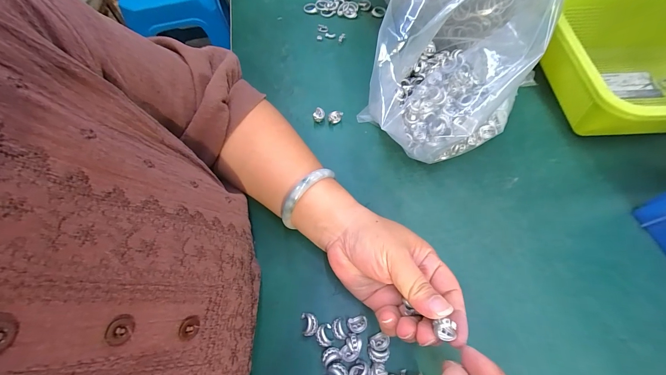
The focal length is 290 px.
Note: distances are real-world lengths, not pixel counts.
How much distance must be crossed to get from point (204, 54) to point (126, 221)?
6.91 inches

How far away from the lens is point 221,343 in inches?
7.52

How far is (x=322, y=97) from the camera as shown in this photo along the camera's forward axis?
385 mm

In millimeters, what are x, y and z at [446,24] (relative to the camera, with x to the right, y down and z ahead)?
(134, -193, 339)

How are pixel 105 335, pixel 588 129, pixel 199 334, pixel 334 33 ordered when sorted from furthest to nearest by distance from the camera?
1. pixel 334 33
2. pixel 588 129
3. pixel 199 334
4. pixel 105 335

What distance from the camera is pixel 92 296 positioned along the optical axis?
14.5cm

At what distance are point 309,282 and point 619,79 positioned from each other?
18.59 inches

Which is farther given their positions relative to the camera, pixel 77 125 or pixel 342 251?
pixel 342 251

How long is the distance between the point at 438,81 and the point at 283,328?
29.7 cm

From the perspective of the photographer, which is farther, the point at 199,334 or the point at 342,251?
the point at 342,251

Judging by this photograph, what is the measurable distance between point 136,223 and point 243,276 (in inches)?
3.51

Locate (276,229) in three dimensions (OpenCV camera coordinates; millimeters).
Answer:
(-58, 44, 296)

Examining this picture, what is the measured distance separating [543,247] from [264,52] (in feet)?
1.407

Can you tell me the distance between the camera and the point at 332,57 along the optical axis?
0.416m

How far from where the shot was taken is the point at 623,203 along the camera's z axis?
0.313 metres

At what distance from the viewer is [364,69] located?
0.398 meters

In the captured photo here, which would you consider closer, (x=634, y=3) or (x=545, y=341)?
(x=545, y=341)

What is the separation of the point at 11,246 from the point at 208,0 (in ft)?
3.448

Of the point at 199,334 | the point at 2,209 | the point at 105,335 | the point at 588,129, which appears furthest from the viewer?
the point at 588,129

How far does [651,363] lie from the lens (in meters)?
0.248

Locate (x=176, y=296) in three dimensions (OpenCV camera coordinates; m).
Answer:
(-0.095, 0.066, 0.173)

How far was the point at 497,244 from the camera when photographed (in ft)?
0.962

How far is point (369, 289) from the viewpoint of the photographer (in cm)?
23.6
